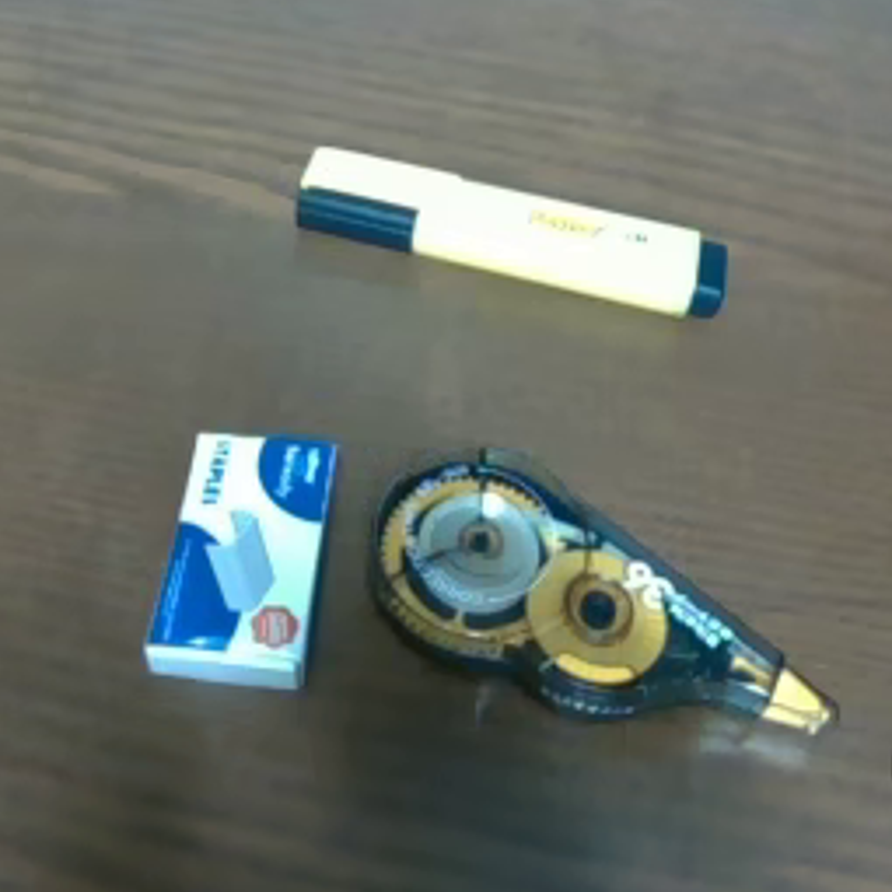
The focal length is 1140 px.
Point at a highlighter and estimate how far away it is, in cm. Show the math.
Location: (631, 260)
Endpoints: (300, 183), (726, 282)
Span in pixels = sqrt((726 - 300)**2 + (282 - 183)**2) = 437 px
Physical span ~ 11.6 cm
Depth = focal length * physical span / span in pixels = 1140 * 11.6 / 437 = 30.3 cm
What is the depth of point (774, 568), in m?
0.253
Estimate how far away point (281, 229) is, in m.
0.317
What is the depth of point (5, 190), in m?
0.321
